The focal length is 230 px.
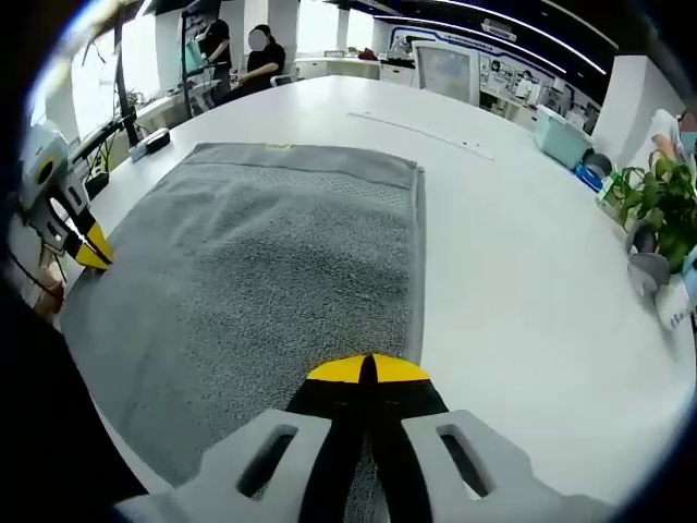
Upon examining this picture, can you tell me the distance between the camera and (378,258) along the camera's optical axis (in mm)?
160

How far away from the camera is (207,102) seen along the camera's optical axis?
138.4 centimetres

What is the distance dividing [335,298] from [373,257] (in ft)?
0.13

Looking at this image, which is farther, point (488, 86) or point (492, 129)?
point (488, 86)

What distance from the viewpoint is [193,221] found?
16.8 centimetres

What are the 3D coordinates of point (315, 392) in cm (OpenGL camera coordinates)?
(-1.7, -5.1, -7.2)

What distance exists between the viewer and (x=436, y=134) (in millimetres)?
362

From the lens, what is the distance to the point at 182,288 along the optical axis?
0.13 m

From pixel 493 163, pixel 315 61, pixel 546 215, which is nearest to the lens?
pixel 546 215

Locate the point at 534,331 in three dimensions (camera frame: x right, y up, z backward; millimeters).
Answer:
(134, -62, -134)

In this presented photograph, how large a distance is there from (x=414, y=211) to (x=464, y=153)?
21.3 cm

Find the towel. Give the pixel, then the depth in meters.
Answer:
(261, 262), 0.147 meters

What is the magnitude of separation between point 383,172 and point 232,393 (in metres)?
0.23

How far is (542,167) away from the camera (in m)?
0.37

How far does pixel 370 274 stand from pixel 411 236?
0.05m

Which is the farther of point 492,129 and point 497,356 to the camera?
point 492,129

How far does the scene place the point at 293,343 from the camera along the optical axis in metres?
0.12

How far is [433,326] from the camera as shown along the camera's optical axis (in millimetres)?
137
